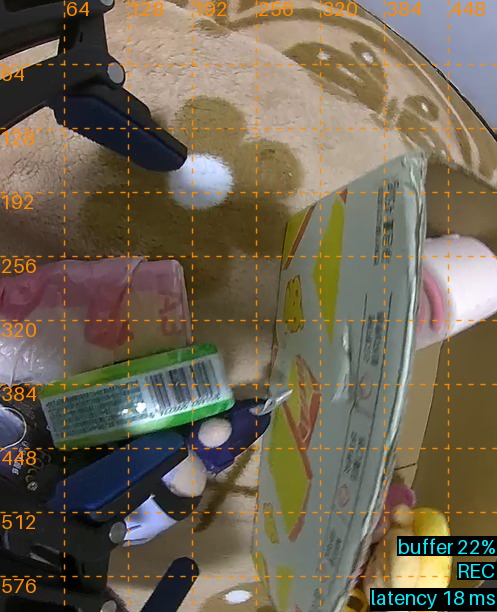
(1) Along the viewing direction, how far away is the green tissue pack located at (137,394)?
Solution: 4.3 inches
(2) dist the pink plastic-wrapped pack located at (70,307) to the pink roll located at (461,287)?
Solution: 6.9 inches
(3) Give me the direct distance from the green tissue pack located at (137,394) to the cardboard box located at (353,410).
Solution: 3.0 inches
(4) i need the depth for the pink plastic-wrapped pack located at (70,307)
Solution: 5.0 inches
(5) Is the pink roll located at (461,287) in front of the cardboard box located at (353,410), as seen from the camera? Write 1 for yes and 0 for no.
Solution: 0
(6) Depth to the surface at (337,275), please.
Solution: 4.5 inches
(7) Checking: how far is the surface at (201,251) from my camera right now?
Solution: 6.5 inches
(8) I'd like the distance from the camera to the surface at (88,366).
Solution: 5.3 inches
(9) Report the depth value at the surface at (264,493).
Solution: 6.6 inches
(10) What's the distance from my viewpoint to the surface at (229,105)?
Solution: 6.4 inches
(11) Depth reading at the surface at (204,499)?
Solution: 6.8 inches
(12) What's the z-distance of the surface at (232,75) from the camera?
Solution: 6.4 inches
